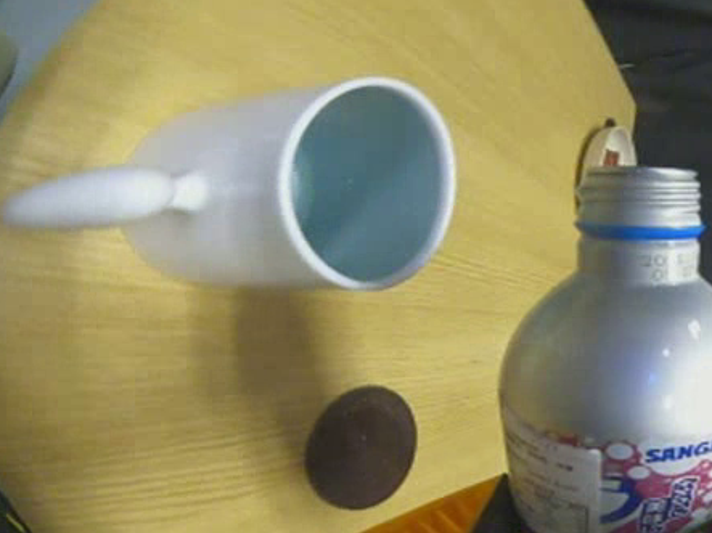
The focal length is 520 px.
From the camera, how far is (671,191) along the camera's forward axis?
0.297 ft

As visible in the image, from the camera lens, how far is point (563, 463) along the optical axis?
0.100 metres

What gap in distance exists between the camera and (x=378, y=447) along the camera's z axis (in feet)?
1.065

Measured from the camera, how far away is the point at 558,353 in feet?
0.333

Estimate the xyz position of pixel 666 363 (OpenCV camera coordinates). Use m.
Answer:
(0.060, 0.023, 0.087)

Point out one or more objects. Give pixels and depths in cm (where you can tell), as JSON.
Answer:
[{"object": "white glossy cup", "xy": [299, 183]}, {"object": "small dark round coaster", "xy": [362, 447], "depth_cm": 31.3}]

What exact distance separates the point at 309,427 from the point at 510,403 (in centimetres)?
19.0

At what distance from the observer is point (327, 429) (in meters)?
0.292

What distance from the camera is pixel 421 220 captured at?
0.572 ft

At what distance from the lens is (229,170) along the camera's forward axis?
5.28 inches

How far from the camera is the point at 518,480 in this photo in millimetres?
118

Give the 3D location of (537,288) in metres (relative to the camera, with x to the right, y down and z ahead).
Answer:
(0.193, 0.027, 0.526)

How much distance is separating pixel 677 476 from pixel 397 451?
0.272 metres
